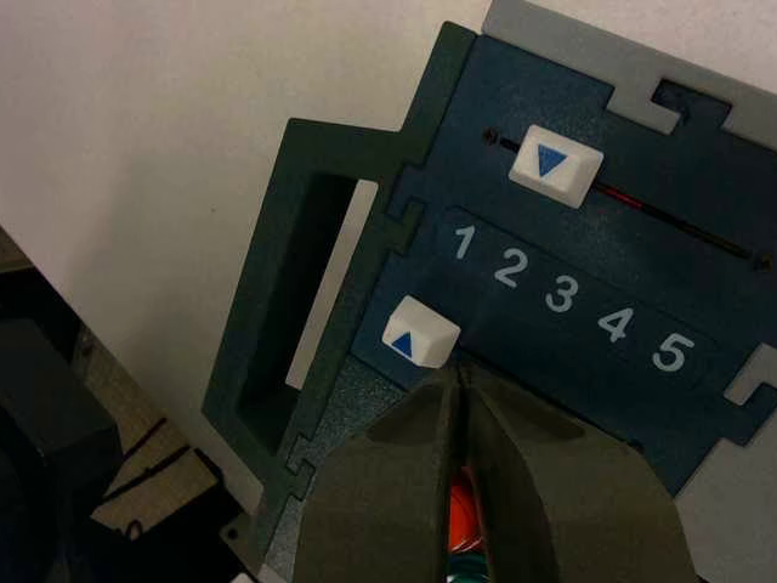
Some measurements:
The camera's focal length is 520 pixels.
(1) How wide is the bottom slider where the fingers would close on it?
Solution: Somewhere near 1.9cm.
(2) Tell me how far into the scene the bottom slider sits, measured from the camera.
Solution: Estimated at 14.0cm.
